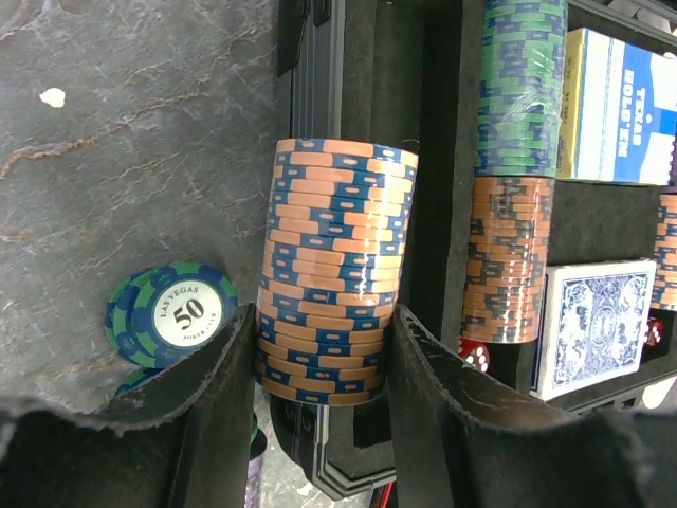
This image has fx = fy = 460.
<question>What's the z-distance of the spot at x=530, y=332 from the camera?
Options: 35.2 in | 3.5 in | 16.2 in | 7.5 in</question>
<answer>7.5 in</answer>
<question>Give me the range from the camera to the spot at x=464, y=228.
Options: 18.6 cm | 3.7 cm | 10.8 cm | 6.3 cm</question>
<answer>18.6 cm</answer>
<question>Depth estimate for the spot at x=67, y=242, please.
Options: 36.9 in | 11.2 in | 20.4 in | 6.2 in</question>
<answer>6.2 in</answer>
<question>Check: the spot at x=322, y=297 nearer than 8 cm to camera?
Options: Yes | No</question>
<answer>No</answer>
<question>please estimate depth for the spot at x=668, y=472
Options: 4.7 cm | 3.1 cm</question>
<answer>3.1 cm</answer>
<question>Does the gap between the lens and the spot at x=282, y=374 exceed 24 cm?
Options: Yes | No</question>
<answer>No</answer>
